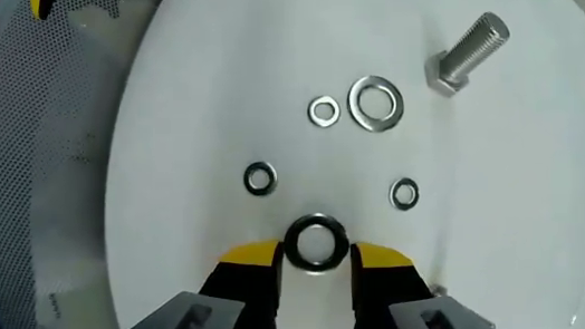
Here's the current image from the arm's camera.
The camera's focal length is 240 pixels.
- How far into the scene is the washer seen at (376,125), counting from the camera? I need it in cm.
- ~13.8 cm
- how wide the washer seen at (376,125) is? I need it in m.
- ~0.037 m
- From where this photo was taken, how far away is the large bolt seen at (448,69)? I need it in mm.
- ~127 mm
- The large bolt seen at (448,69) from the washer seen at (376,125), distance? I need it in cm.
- ~6.2 cm
